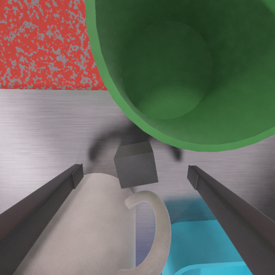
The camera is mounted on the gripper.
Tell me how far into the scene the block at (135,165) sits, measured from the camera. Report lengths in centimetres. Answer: 10.8 centimetres from the camera.
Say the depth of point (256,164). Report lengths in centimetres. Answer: Approximately 14.6 centimetres.
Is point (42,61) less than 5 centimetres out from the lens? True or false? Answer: false
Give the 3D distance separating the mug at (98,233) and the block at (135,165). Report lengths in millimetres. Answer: I get 52 millimetres.
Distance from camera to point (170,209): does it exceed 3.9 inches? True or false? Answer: true
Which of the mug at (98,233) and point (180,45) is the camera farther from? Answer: Point (180,45).
